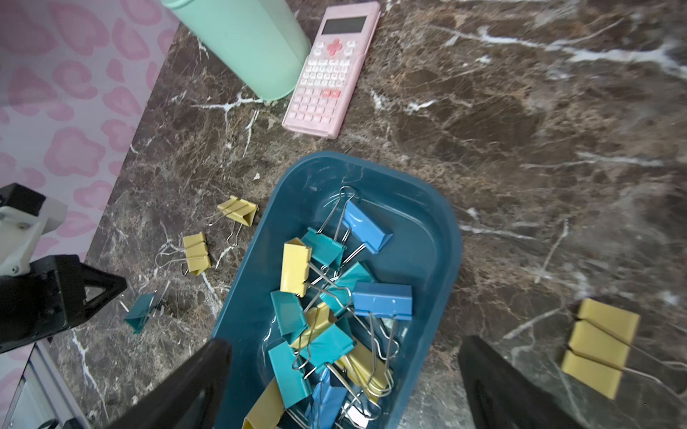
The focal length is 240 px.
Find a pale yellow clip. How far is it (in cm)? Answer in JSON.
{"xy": [194, 242], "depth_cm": 33.7}
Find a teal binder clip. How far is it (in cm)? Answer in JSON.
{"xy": [294, 386], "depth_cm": 23.0}
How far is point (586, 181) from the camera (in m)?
0.19
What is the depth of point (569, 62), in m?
0.21
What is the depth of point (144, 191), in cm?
44.1
